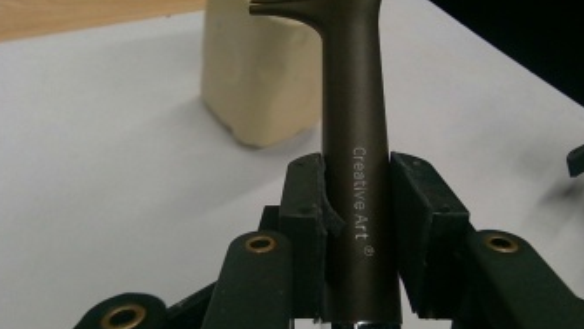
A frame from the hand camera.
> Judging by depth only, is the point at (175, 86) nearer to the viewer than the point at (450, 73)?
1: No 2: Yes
2
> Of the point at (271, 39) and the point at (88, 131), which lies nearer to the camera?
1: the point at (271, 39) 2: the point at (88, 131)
1
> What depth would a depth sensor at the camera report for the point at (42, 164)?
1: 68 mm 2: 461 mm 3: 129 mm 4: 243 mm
4
